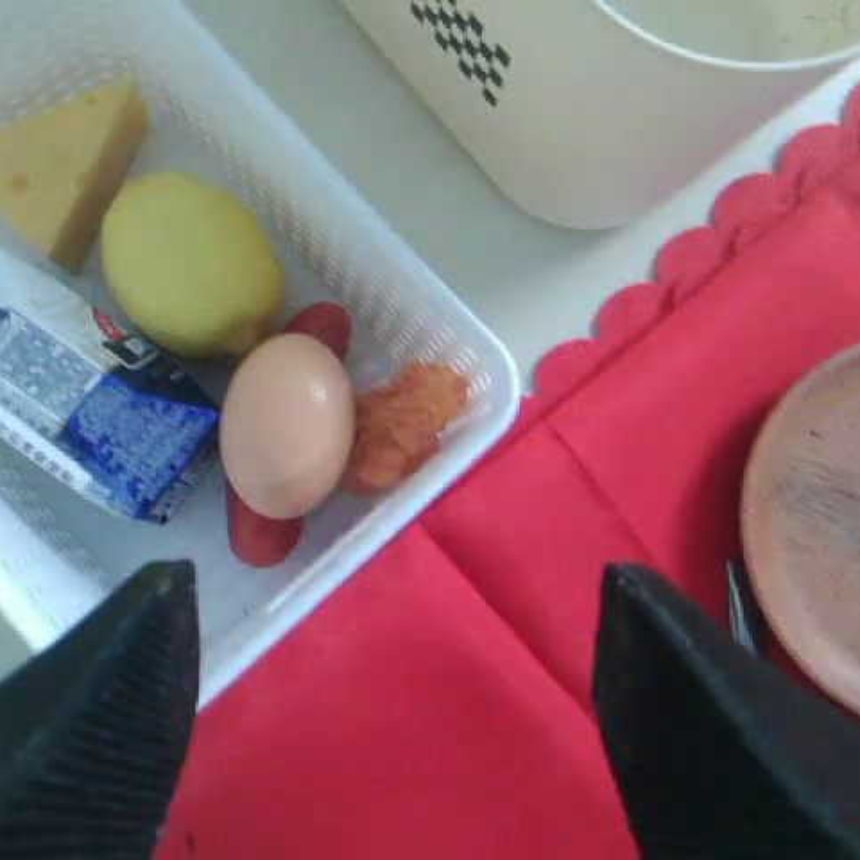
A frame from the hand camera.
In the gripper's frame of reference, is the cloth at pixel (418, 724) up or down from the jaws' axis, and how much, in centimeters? The TCP, moving up or down in the gripper frame to center on the cloth at pixel (418, 724), needs to go 14.5 cm down.
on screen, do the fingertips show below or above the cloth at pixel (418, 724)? The fingertips appear above the cloth at pixel (418, 724) in the picture.
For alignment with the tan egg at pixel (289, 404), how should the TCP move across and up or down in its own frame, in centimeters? It's 3.3 cm to the left and 2.3 cm down.
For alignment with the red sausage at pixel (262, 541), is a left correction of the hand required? Yes.
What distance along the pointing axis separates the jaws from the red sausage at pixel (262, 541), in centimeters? Still 15.6 cm.
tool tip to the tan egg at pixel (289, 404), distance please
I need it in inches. 5.8 in in a straight line.
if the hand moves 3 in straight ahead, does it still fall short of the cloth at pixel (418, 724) Yes.
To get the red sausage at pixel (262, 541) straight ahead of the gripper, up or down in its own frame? Shift down.
